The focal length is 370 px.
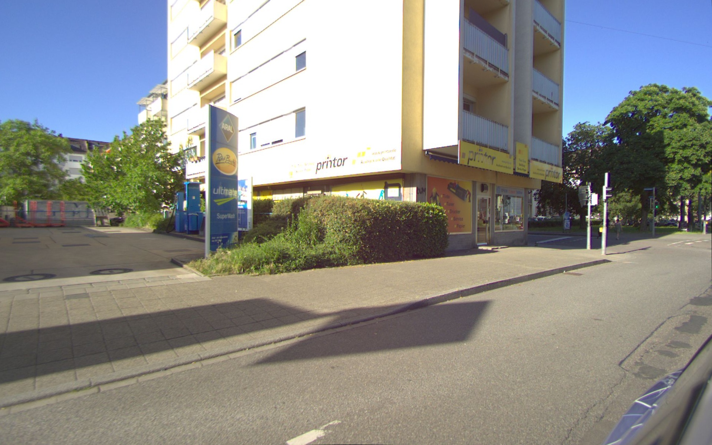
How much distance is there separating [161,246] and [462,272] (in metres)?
10.0

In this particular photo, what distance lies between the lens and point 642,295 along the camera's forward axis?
730cm

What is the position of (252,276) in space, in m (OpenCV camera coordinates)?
(-2.13, 1.20, 7.93)

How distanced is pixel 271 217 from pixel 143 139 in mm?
17020

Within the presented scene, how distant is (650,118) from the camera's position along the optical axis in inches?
1392

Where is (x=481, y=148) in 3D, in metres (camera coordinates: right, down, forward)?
(4.63, -2.37, 13.04)

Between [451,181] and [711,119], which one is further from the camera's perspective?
[711,119]

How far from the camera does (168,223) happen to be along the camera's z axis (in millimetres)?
19130

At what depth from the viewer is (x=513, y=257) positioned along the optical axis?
12.3 meters

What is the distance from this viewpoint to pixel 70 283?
6.76 metres

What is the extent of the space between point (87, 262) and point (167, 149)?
21219 mm

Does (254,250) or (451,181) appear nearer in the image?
(254,250)

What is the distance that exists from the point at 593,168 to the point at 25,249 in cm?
4261

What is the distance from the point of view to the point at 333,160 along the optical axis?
15.1 m

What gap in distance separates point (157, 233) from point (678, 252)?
25.1m

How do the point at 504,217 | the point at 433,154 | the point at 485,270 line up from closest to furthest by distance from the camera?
1. the point at 485,270
2. the point at 433,154
3. the point at 504,217

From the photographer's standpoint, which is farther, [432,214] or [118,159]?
[118,159]

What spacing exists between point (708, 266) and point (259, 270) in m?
13.8

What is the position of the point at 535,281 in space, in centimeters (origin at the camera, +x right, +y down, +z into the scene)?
(448, 148, 896)

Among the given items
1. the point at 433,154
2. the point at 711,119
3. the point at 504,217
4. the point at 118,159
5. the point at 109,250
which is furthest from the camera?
the point at 711,119

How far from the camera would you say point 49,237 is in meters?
15.4

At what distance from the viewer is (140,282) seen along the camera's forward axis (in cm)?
694

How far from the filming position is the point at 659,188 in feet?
121
